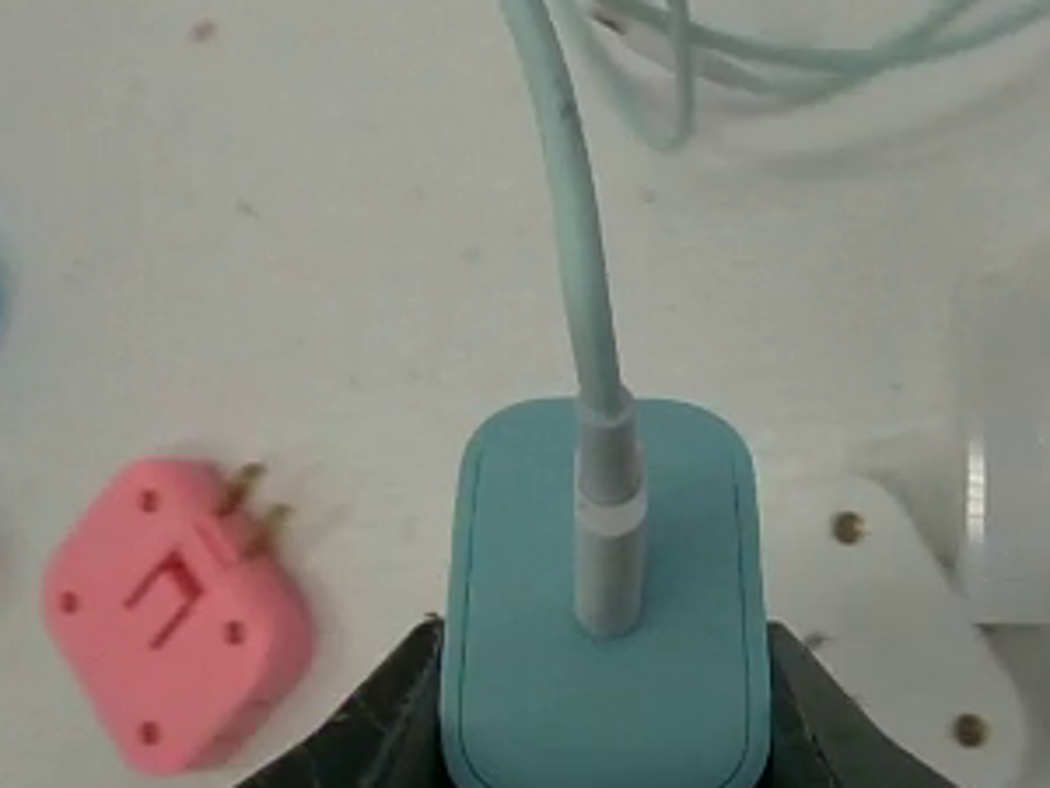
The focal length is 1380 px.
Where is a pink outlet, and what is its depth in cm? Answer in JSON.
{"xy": [176, 611], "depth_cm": 31.2}
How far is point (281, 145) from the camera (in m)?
0.321
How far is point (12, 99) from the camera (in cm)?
36.6
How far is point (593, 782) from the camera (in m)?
0.113
